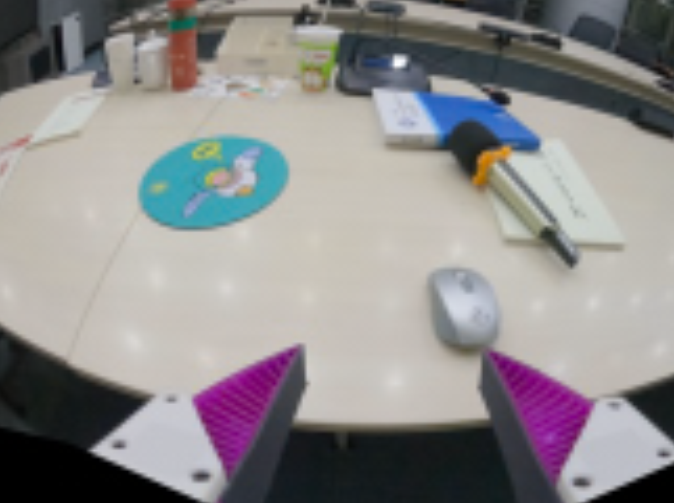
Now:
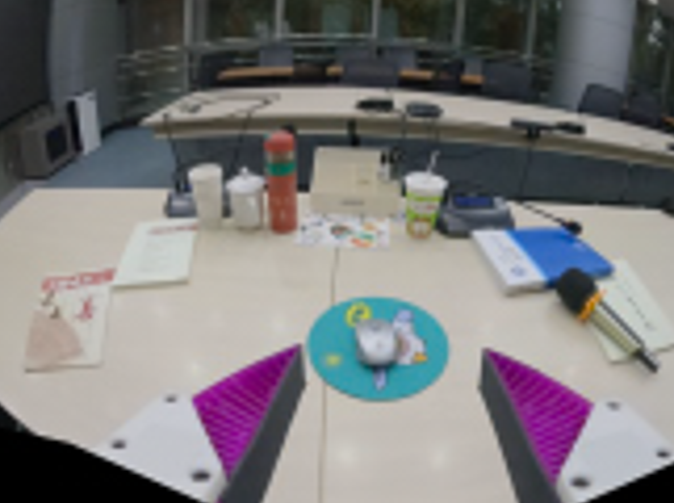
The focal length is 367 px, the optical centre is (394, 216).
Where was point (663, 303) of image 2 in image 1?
[607, 198]
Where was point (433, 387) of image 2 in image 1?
[249, 220]
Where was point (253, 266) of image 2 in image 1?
[138, 116]
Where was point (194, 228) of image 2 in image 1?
[108, 94]
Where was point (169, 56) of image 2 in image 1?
out of view
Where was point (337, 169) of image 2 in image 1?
[248, 33]
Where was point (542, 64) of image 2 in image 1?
out of view
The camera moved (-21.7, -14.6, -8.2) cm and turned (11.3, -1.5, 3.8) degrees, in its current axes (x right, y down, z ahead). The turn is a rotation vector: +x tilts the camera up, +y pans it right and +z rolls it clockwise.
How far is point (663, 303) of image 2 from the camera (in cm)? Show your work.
Same point in image 1: (607, 198)
Lens distortion: too large to triangulate
Depth ≈ 65.5 cm
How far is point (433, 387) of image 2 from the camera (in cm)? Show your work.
Same point in image 1: (249, 220)
Lens distortion: too large to triangulate
Depth ≈ 48.5 cm
